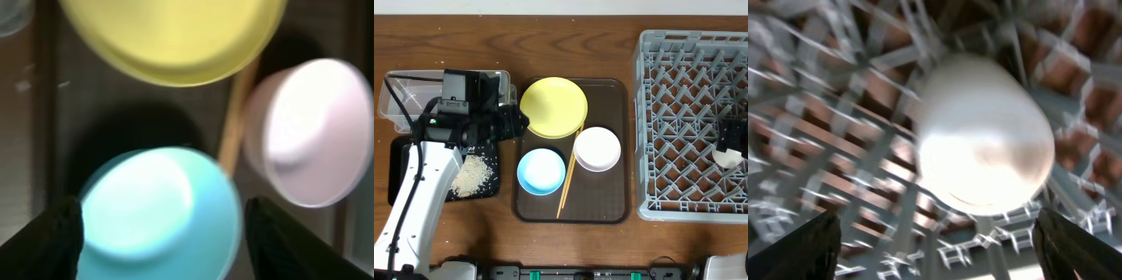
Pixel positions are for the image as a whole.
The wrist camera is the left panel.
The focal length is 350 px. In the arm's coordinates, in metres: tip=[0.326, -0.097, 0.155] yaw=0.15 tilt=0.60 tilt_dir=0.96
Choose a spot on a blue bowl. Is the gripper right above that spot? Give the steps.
Blue bowl: at (154, 209)
Spot straight below the gripper: (61, 130)
Offset right in the image ≈ 0.068 m
Offset up in the image ≈ -0.065 m
Image right, in the arm's axes = (cos(yaw), sin(yaw)) = (cos(0.15), sin(0.15)) = (0.989, 0.149)
Image up, in the arm's axes = (-sin(yaw), cos(yaw)) = (-0.149, 0.989)
Move = offset right * image right + offset up * image up = 0.068 * (0.989, 0.149) + (-0.065) * (-0.149, 0.989) = (0.077, -0.054) m
Target = tip + move = (0.326, -0.097) + (0.077, -0.054) = (0.403, -0.151) m
Length of the move = sqrt(0.077^2 + (-0.054)^2) = 0.094 m
Lined up (within 0.02 m)? 0.094 >= 0.02, so no
